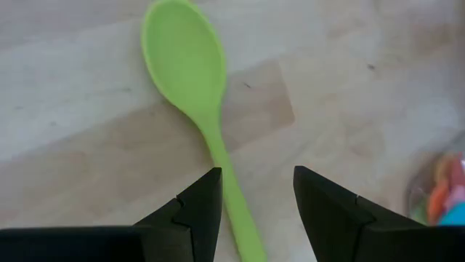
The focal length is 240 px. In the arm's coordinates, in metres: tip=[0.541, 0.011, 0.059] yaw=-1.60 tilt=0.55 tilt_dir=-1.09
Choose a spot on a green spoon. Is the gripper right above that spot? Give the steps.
Green spoon: pixel (197, 102)
Where the gripper would land: (221, 159)
Gap right in the picture ≈ -0.015 m
Gap up in the picture ≈ 0.034 m
Picture right, in the arm's axes = (cos(yaw), sin(yaw)) = (cos(-1.60), sin(-1.60)) = (-0.029, -1.000)
Picture up, in the arm's axes = (-sin(yaw), cos(yaw)) = (1.000, -0.029)
Move = gap right × picture right + gap up × picture up = -0.015 × (-0.029, -1.000) + 0.034 × (1.000, -0.029) = (0.034, 0.014) m
Target = tip + move = (0.541, 0.011) + (0.034, 0.014) = (0.575, 0.025) m
Distance to move = √(0.034² + 0.014²) = 0.037 m
Lined up (within 0.02 m)? 0.037 ≥ 0.02, so no
